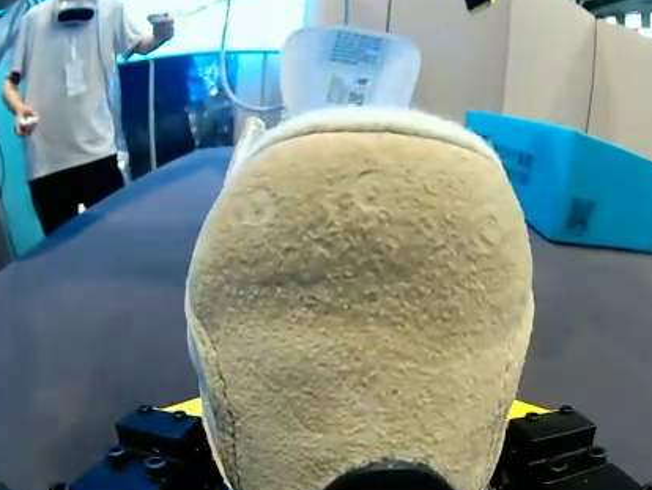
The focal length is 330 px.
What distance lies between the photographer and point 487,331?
5.8 centimetres

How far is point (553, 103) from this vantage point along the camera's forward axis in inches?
60.53

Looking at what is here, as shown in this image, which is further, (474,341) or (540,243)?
(540,243)

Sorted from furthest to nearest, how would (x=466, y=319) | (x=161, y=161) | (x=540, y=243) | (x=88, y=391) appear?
(x=161, y=161)
(x=540, y=243)
(x=88, y=391)
(x=466, y=319)

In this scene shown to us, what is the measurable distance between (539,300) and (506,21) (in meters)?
1.89

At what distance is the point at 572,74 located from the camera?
147.0 cm

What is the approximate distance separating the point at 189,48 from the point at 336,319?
6.353 ft

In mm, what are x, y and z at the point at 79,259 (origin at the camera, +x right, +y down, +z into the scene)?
(-251, 8, 269)

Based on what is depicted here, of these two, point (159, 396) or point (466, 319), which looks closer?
point (466, 319)

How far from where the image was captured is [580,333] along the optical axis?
7.13 inches

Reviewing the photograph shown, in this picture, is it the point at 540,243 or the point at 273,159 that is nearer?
the point at 273,159

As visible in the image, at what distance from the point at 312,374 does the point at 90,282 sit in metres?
0.27

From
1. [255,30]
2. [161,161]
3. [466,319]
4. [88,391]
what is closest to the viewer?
[466,319]

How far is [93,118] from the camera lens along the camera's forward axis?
0.81 metres

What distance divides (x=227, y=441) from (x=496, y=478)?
7.5 centimetres

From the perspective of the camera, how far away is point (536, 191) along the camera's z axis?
36.7 cm

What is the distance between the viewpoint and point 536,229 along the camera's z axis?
367mm

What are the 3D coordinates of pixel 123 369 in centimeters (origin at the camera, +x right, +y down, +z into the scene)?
(-11.5, 6.6, 15.1)

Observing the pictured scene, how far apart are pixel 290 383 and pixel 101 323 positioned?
0.20 metres

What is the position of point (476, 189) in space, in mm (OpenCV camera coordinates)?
(27, -11, 56)

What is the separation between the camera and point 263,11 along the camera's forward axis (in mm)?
1504

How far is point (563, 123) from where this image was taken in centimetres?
160.4

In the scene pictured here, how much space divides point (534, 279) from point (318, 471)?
0.27m
